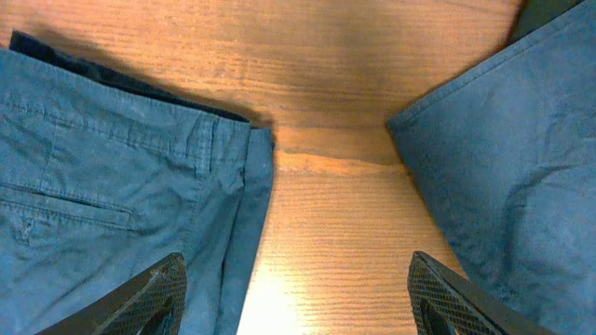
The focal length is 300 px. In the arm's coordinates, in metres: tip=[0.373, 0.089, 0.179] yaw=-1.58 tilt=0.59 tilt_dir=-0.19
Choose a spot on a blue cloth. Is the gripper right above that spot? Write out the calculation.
Blue cloth: at (495, 136)
Where the gripper would land: (270, 233)
Error right in the picture ≈ 0.227 m
Error up in the picture ≈ 0.098 m
Picture right, in the arm's axes = (cos(yaw), sin(yaw)) = (cos(-1.58), sin(-1.58)) = (-0.009, -1.000)
Picture up, in the arm's axes = (-sin(yaw), cos(yaw)) = (1.000, -0.009)
Move = error right × picture right + error up × picture up = 0.227 × (-0.009, -1.000) + 0.098 × (1.000, -0.009) = (0.096, -0.228) m
New position = tip + move = (0.373, 0.089) + (0.096, -0.228) = (0.469, -0.139) m
Length of the move = √(0.096² + (-0.228)²) = 0.247 m
Lined up (within 0.02 m)? 0.247 ≥ 0.02, so no
